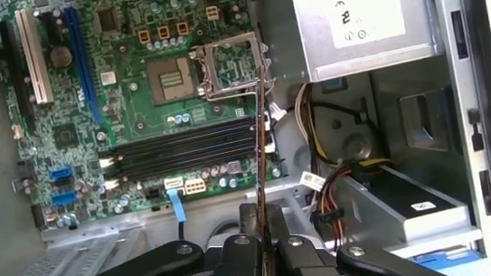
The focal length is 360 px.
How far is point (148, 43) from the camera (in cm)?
33.1
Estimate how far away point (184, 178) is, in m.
0.34
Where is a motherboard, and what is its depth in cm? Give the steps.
Position in the image: (129, 65)
Edges: (8, 107), (262, 59)
Size in the image = √((262 - 8)² + (107 - 59)²) = 258 px
Physical size ≈ 24.5 cm
Distance = focal length × physical size / size in the image = 360 × 24.5 / 258 = 34.2 cm
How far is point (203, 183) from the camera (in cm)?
33.9
